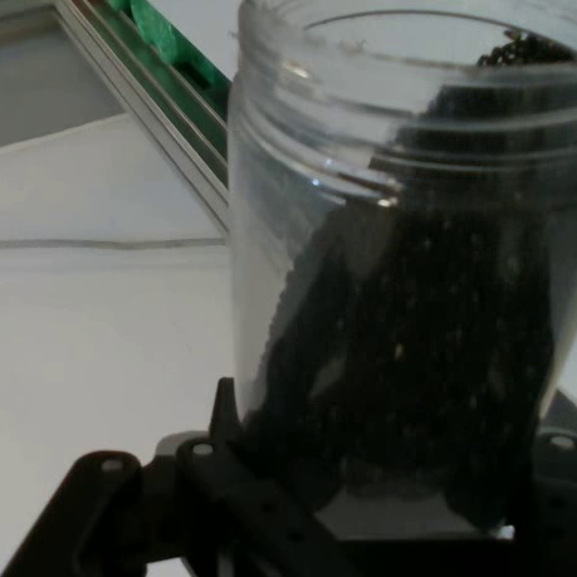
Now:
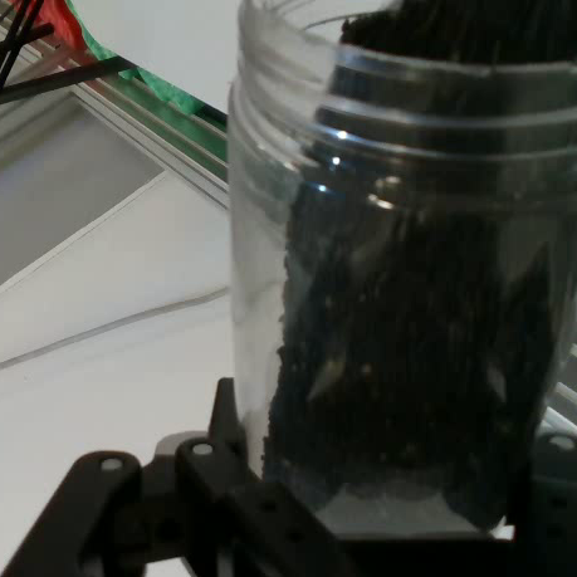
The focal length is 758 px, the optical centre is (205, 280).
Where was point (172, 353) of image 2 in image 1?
[82, 291]
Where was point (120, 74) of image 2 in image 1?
[108, 0]
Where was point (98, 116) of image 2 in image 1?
[73, 37]
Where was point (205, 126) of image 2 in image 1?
[181, 82]
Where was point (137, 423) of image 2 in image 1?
[26, 347]
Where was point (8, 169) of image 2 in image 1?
out of view
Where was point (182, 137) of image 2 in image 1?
[155, 84]
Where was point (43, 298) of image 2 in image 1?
out of view
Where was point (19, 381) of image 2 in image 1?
out of view
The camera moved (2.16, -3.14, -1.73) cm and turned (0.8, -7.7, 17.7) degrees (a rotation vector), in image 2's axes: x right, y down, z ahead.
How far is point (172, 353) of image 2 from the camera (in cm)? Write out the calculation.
Match in image 1: (82, 291)
Lens distortion: small
Corrected for the turn = (82, 291) rotated by (-0.8, 7.7, -17.7) degrees = (194, 322)
Parallax in y = 322 - 353 = -31 px
Pixels from centre = 322 - 280 = 42 px
Depth = (focal length × move down - pixels from centre × move ahead) / parallax = (758 × (-3.14) - 42 × (-1.73)) / (-31) = (-2380.12 - (-72.66)) / (-31) = -2307.46 / (-31) = 74.4 cm
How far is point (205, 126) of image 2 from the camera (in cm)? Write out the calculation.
Match in image 1: (181, 82)
Lens distortion: small
Corrected for the turn = (181, 82) rotated by (-0.8, 7.7, -17.7) degrees = (224, 94)
Parallax in y = 94 - 126 = -32 px
Pixels from centre = 94 - 280 = -186 px
Depth = (focal length × move down - pixels from centre × move ahead) / parallax = (758 × (-3.14) - (-186) × (-1.73)) / (-32) = (-2380.12 - 321.78) / (-32) = -2701.9 / (-32) = 84.4 cm
